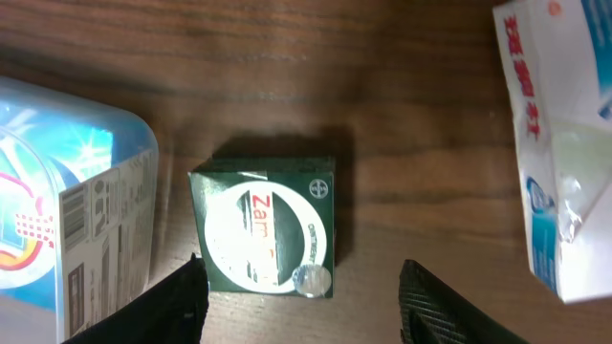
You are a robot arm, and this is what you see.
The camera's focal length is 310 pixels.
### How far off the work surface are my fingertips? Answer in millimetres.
The drop is 66 mm.

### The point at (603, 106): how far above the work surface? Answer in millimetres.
Its height is 31 mm.

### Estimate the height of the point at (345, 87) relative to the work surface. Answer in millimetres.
It's 0 mm up.

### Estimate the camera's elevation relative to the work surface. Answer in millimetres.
The camera is at 145 mm.

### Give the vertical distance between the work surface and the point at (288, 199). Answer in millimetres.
Its height is 24 mm.

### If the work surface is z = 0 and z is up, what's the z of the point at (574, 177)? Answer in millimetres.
Its height is 30 mm.

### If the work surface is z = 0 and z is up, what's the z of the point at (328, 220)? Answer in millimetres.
Its height is 24 mm.

